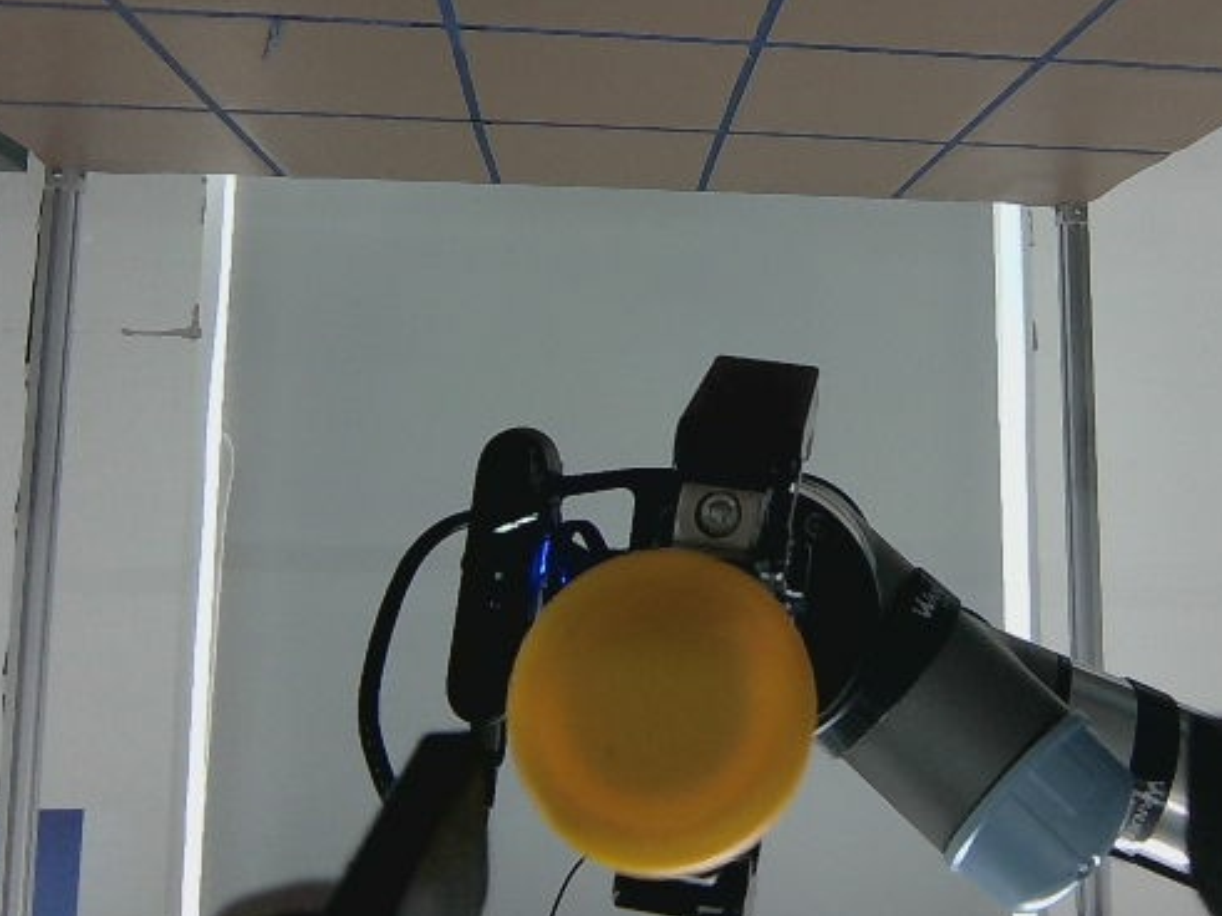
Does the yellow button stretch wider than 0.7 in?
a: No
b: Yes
b: Yes
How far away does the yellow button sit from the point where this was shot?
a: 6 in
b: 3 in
a: 6 in
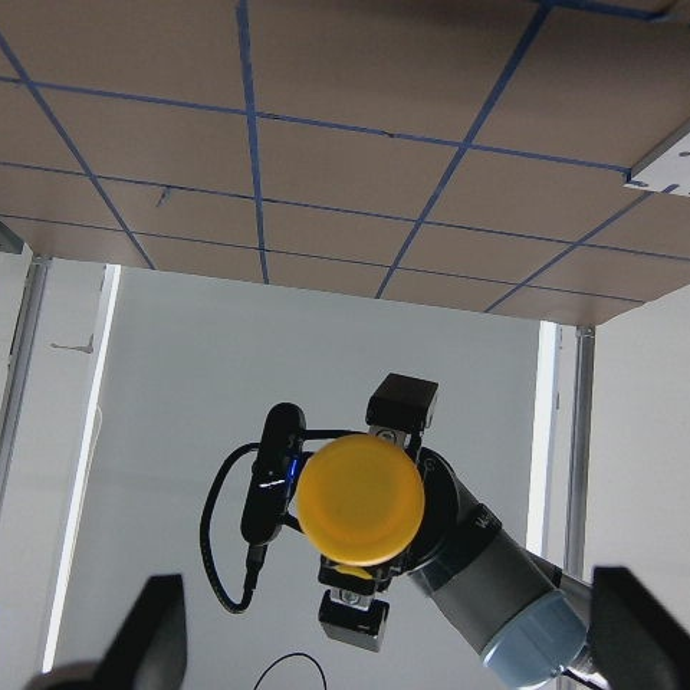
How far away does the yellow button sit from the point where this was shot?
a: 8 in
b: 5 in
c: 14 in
a: 8 in
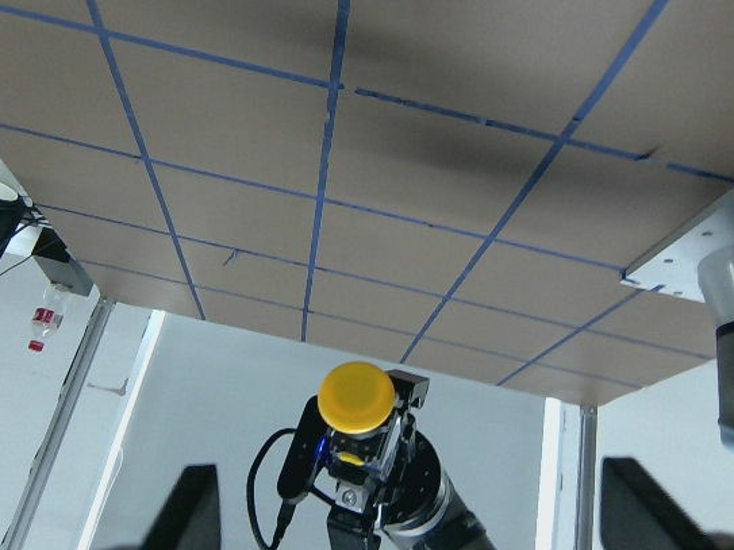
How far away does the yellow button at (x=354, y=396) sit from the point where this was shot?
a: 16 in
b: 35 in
a: 16 in
